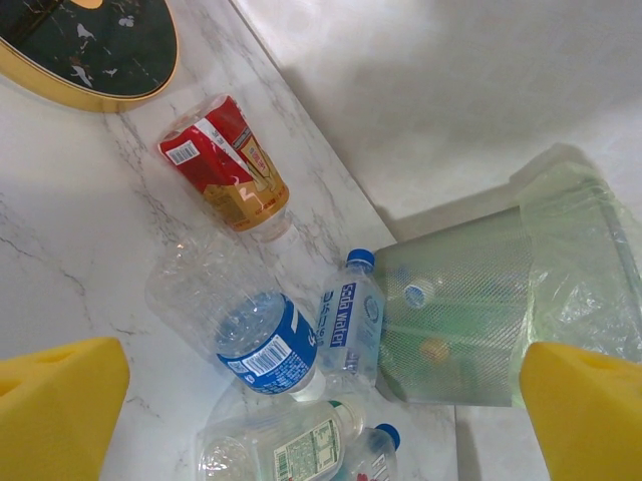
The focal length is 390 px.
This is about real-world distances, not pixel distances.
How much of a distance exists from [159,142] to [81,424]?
232mm

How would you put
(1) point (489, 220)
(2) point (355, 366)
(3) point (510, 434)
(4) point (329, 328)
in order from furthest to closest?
(3) point (510, 434) > (1) point (489, 220) > (4) point (329, 328) > (2) point (355, 366)

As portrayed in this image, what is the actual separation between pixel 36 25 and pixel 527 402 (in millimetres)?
285

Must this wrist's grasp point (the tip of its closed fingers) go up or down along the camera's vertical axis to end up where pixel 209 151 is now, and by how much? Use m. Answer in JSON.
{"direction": "up", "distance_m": 0.089}

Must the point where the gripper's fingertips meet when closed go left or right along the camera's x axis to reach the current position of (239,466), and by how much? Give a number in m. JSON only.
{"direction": "left", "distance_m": 0.049}

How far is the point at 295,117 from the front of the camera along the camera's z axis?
481mm

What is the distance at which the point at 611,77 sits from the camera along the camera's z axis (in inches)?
16.72

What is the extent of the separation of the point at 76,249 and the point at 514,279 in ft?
1.206

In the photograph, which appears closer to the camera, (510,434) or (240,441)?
(240,441)

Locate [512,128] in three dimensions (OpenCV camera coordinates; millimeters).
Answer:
(244, -140, 494)

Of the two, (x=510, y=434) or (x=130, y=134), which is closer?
(x=130, y=134)

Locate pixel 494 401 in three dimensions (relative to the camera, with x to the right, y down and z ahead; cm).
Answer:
(19.1, 17.9, 42.8)

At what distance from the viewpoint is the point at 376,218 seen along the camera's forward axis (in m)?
0.626

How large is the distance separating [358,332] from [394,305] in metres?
0.098

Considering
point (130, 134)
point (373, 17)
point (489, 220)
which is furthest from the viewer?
point (489, 220)

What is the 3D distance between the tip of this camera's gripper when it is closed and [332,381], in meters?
0.297

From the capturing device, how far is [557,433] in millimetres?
82

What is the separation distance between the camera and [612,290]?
1.049 feet

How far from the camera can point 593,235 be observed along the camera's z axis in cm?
34.8

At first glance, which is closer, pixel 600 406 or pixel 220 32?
pixel 600 406

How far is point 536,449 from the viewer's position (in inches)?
26.56

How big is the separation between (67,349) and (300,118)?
44.3 centimetres

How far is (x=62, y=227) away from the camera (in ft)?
0.717

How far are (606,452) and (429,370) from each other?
39.6cm

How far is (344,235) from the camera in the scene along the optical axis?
51.7 cm

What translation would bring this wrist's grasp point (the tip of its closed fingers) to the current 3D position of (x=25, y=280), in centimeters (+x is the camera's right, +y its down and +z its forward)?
(-15.1, -0.9, 10.2)

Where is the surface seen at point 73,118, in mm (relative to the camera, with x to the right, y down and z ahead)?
(-152, -74, 240)
